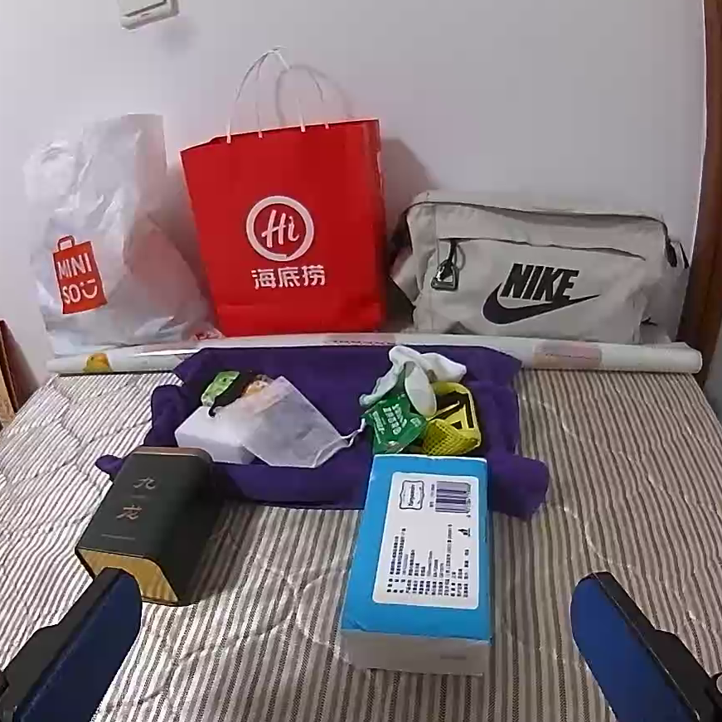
Out of the box at pixel (x=418, y=609) and the grey Nike bag at pixel (x=491, y=265), which is the smaller object in actual size?
[A] the grey Nike bag
[B] the box
-> B
Toward the grey Nike bag at pixel (x=491, y=265) in the image: is the box at pixel (x=418, y=609) moved up or down?
[A] down
[B] up
-> B
Moving the box at pixel (x=418, y=609) so it sits at the grey Nike bag at pixel (x=491, y=265): farther from the camera, or closer to the camera?
[A] farther
[B] closer
-> A
